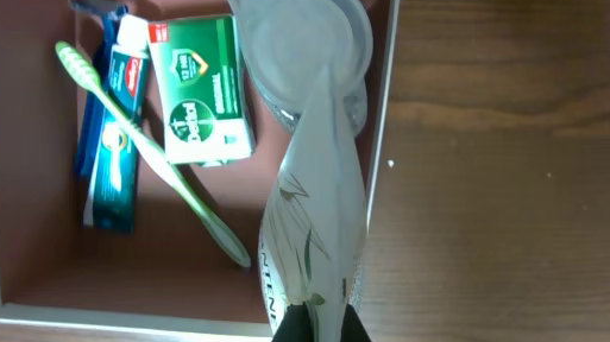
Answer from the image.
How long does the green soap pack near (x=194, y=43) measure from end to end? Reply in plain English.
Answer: Measured along its longest side, the green soap pack near (x=194, y=43) is about 89 mm.
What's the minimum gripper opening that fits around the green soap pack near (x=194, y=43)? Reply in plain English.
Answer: The green soap pack near (x=194, y=43) has a width of 51 mm.
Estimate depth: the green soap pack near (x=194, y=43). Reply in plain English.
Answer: Relative to the camera, the green soap pack near (x=194, y=43) sits at a depth of 231 mm.
